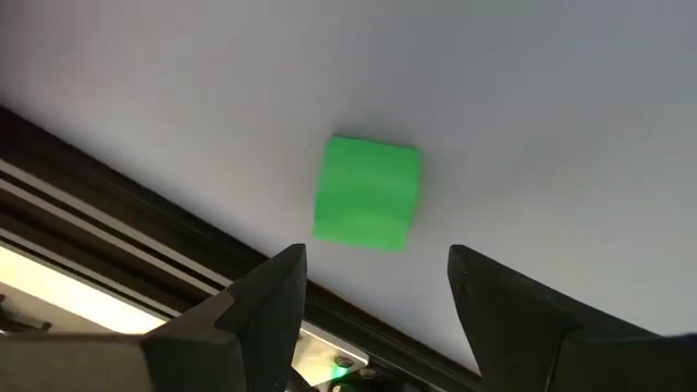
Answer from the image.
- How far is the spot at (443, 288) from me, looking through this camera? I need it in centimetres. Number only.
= 15.9
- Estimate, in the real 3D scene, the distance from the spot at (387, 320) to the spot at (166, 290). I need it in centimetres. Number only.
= 11.3
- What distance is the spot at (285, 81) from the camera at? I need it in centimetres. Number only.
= 10.6
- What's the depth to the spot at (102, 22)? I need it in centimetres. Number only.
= 10.3
